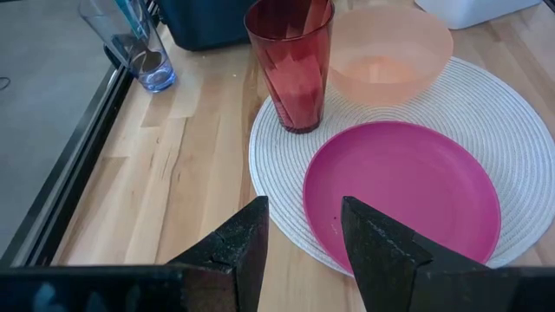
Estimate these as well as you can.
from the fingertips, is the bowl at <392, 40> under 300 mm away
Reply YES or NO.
NO

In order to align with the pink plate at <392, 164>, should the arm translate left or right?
Right, judging by the image.

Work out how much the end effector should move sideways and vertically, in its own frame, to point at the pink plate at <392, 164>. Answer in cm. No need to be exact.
Go 12 cm right and 7 cm down.

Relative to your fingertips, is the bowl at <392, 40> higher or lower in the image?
The bowl at <392, 40> is higher in the image.

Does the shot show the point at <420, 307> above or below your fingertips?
In the shot, the point at <420, 307> is below the fingertips.

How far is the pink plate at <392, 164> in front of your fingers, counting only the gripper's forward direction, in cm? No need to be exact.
It's 22 cm.

